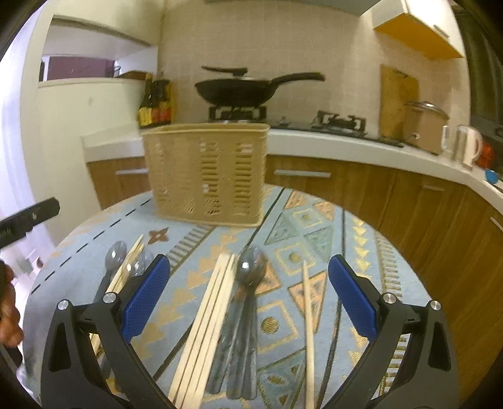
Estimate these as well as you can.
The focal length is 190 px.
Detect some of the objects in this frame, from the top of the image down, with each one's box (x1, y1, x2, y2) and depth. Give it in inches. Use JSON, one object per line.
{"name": "wooden cutting board", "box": [380, 65, 419, 139], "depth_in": 31.4}
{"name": "black frying pan", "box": [195, 66, 325, 107], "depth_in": 21.9}
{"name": "dark glass bottle", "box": [139, 74, 153, 128], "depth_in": 27.7}
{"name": "dark glass bottle", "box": [159, 80, 172, 125], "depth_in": 31.1}
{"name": "black gas stove", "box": [208, 106, 404, 148], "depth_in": 27.5}
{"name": "beige plastic basket", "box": [142, 123, 269, 227], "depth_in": 10.2}
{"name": "wooden chopstick", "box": [90, 235, 144, 355], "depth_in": 7.3}
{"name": "gray spoon", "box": [93, 241, 127, 302], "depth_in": 8.2}
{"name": "gray spoon", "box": [226, 247, 267, 400], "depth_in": 8.3}
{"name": "gray spoon", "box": [130, 249, 155, 277], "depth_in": 8.2}

